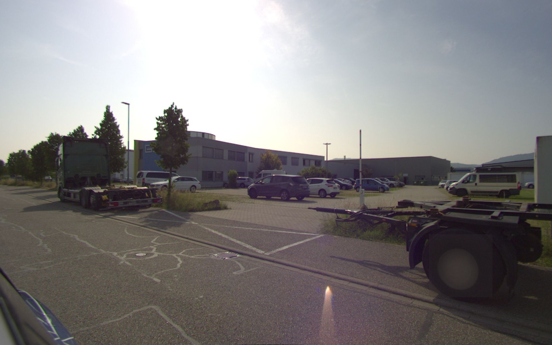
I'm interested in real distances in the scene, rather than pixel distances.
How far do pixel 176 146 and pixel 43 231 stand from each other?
710cm

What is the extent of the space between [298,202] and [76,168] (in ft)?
44.5

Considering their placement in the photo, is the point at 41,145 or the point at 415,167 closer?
the point at 41,145

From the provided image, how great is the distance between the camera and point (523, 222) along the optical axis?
123 inches

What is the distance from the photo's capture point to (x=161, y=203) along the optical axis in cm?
1368

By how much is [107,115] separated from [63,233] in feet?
51.9

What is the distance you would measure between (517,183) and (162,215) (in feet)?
88.8

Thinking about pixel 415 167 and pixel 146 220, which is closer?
pixel 146 220

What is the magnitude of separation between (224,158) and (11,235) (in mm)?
37533

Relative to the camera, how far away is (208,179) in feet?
137

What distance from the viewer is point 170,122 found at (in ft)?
48.9

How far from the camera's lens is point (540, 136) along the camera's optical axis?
11.0 metres

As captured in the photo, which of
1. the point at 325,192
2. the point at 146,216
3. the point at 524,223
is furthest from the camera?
the point at 325,192

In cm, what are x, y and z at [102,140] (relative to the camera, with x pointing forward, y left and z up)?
(1863, 1100, 194)

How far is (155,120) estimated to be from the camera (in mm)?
14552

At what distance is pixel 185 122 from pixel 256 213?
6617 millimetres

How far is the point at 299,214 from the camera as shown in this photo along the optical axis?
38.3ft

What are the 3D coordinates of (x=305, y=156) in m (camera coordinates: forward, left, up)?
(65.07, -7.67, 3.36)

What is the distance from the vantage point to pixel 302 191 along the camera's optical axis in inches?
709

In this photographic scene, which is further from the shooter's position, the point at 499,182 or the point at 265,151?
the point at 265,151

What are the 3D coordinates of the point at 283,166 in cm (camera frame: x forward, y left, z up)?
(5931, -253, 91)

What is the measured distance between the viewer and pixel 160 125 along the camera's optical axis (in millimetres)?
14766

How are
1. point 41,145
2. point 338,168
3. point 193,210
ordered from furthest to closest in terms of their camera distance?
1. point 338,168
2. point 41,145
3. point 193,210
